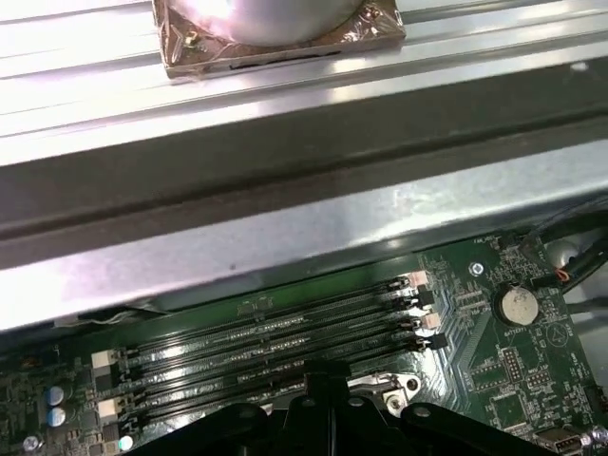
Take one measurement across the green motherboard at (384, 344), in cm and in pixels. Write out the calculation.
Actual span ≈ 27.7 cm
Endpoints: (40, 345), (579, 344)
Span in the image = √((579 − 40)² + (345 − 344)²) = 539 px
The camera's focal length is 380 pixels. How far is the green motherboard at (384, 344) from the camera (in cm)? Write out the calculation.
Depth = focal length × actual span ÷ span in the image = 380 × 27.7 ÷ 539 = 19.5 cm
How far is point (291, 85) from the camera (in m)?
0.248
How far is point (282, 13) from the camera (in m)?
0.229
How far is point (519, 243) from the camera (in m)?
0.210
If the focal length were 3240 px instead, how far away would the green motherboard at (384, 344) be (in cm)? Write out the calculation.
Depth = focal length × actual span ÷ span in the image = 3240 × 27.7 ÷ 539 = 166.5 cm
